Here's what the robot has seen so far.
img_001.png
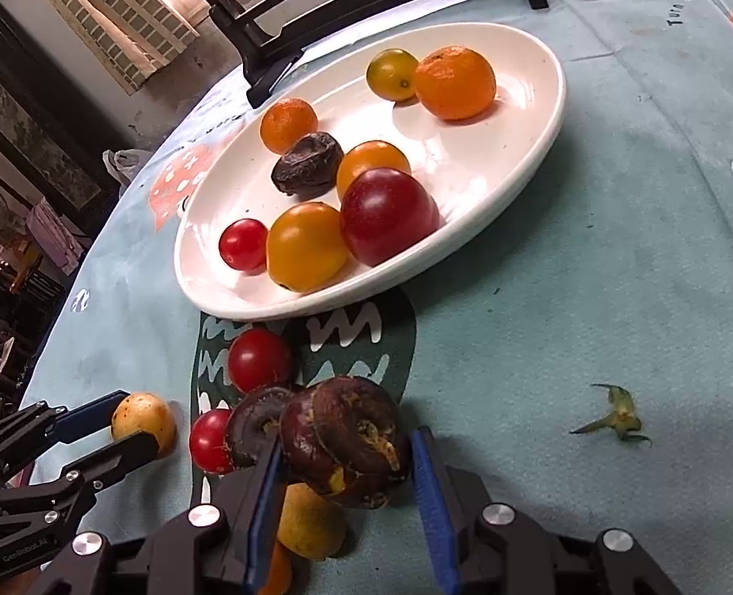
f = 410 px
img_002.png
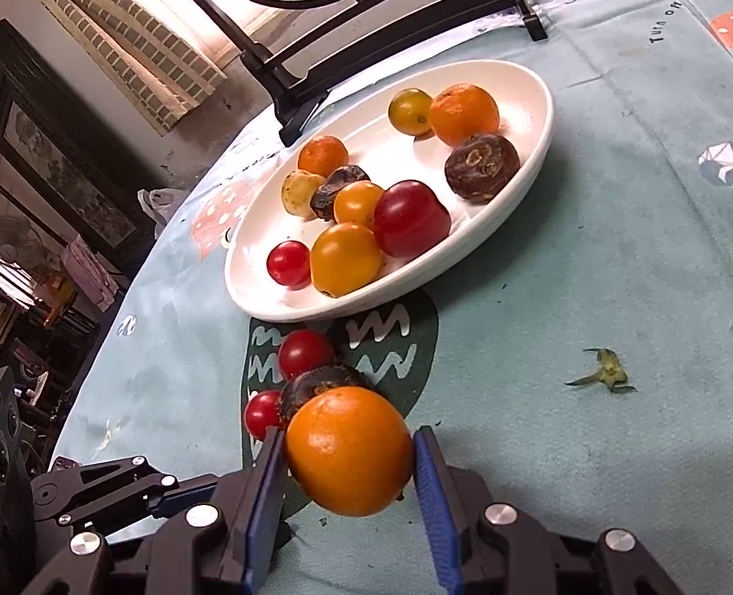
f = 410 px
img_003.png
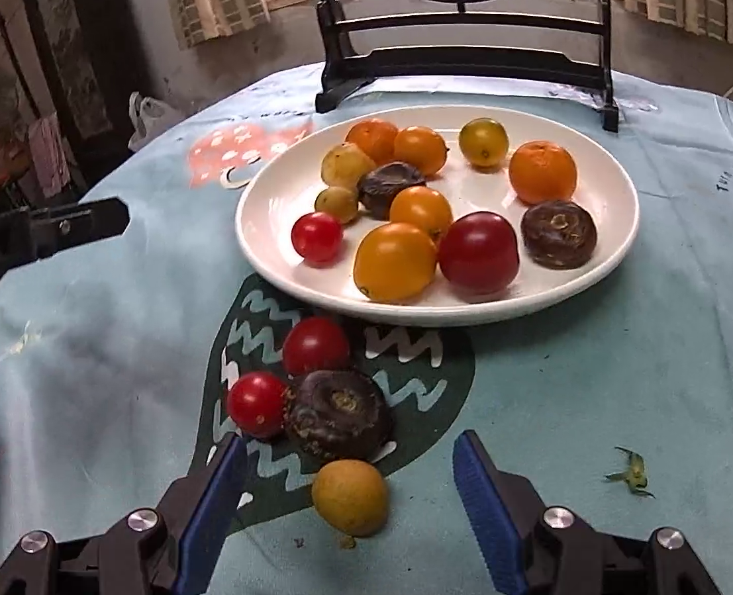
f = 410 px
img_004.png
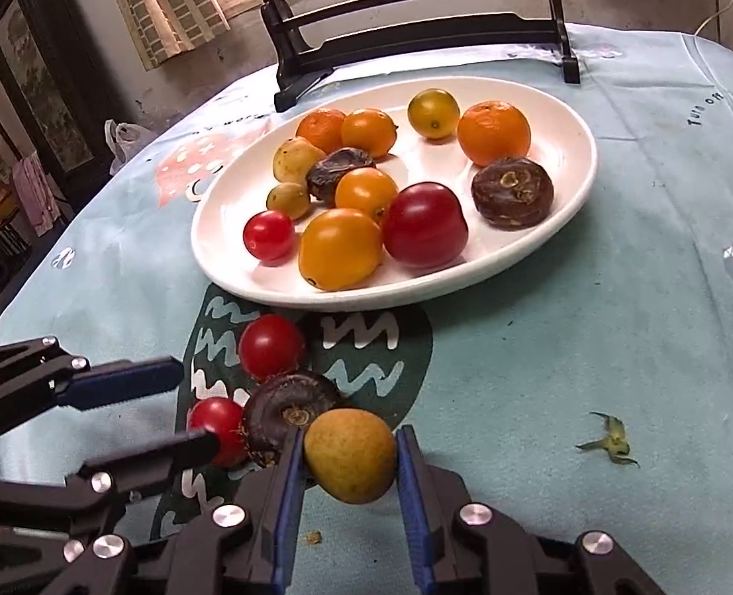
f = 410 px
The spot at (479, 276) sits 157 millimeters from the camera.
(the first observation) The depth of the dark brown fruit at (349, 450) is 103 millimeters.
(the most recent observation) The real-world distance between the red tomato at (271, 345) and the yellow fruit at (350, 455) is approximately 82 millimeters.
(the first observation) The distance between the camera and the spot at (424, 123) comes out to 232 millimeters.
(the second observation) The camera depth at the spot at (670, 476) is 91 millimeters.
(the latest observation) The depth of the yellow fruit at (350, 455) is 101 millimeters.
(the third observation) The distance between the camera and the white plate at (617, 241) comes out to 180 millimeters.
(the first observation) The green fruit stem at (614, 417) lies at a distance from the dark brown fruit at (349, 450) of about 79 millimeters.
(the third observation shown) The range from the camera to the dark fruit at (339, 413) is 149 millimeters.
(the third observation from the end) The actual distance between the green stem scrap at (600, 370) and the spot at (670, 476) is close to 47 millimeters.
